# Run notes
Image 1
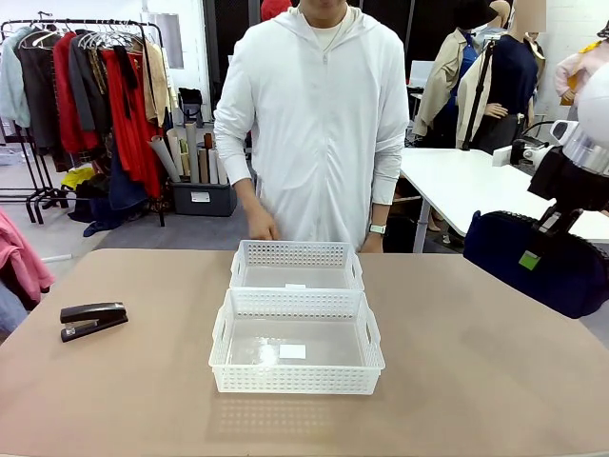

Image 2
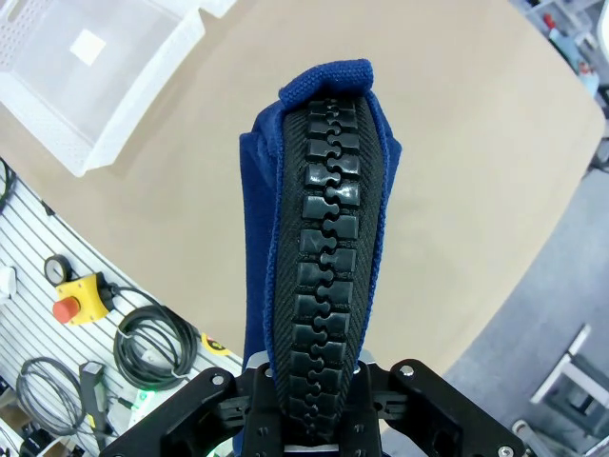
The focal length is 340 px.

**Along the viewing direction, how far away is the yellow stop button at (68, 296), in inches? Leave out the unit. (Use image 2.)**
18.7

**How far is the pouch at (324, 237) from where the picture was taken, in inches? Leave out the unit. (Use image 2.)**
3.0

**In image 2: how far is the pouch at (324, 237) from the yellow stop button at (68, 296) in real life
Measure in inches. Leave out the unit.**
22.5

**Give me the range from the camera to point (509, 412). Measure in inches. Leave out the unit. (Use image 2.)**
57.8

